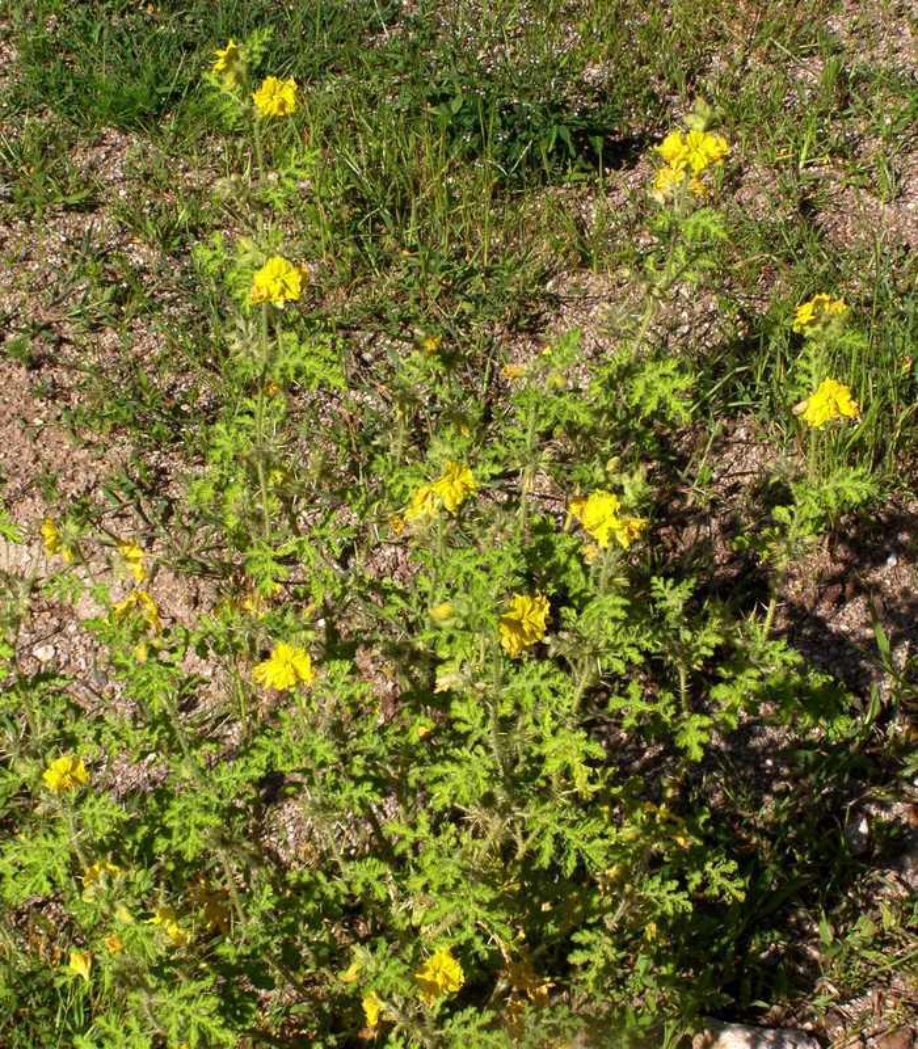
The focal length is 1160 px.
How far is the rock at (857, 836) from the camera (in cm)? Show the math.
Endpoints: (858, 813), (858, 853)
Actual size ≈ 12.9 cm
Apparent size = 853 - 813 = 40 px
Distance from the camera = focal length * actual size / apparent size = 1160 * 12.9 / 40 = 374.1 cm
